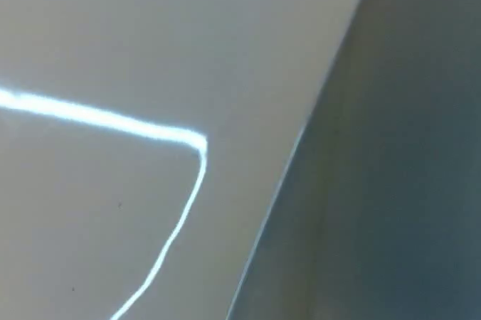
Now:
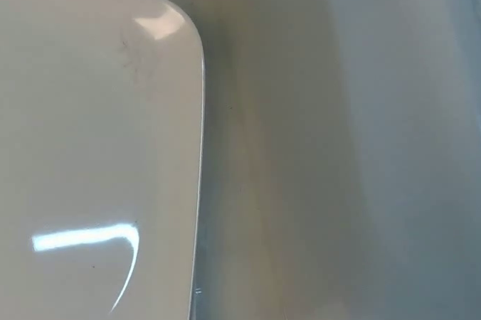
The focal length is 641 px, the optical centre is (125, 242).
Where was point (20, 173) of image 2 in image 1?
[41, 23]
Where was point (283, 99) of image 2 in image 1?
[416, 50]
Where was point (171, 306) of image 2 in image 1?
[202, 296]
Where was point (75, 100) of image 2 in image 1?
out of view
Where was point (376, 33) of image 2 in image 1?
out of view
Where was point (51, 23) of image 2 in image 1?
out of view
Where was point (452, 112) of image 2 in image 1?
out of view
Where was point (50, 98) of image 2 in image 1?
out of view
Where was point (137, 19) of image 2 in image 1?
out of view
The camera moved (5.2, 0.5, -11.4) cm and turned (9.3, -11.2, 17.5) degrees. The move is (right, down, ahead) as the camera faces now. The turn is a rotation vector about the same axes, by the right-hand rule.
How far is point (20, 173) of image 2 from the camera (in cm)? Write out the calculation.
Same point in image 1: (41, 23)
Lens distortion: small
Corrected for the turn = (41, 23) rotated by (-9.3, 11.2, -17.5) degrees = (123, 150)
Disparity in x = 123 - 20 = 103 px
Pixels from centre = 123 - 125 = -2 px
Depth = (focal length * move right - pixels from centre * move ahead) / disparity = (641 * 5.2 - (-2) * (-11.4)) / 103 = (3333.2 - 22.8) / 103 = 3310.4 / 103 = 32.1 cm
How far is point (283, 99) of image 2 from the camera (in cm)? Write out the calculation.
Same point in image 1: (416, 50)
Lens distortion: small
Corrected for the turn = (416, 50) rotated by (-9.3, 11.2, -17.5) degrees = (500, 42)
Disparity in x = 500 - 283 = 217 px
Pixels from centre = 500 - 125 = 375 px
Depth = (focal length * move right - pixels from centre * move ahead) / disparity = (641 * 5.2 - 375 * (-11.4)) / 217 = (3333.2 - (-4275)) / 217 = 7608.2 / 217 = 35.1 cm
